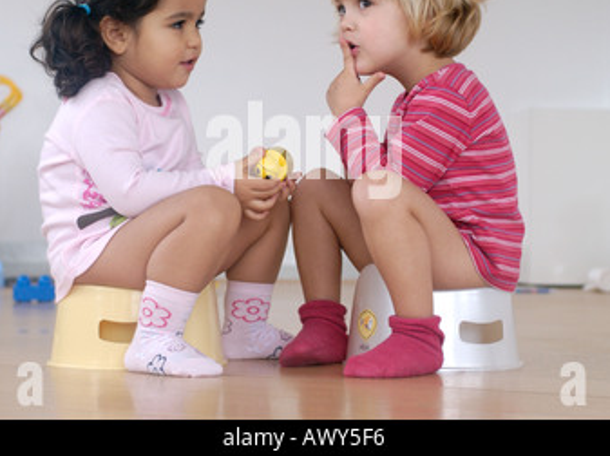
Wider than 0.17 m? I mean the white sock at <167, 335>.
nope
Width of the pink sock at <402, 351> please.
0.08 m
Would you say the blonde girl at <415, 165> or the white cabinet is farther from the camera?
the white cabinet
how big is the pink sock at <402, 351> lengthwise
0.14 m
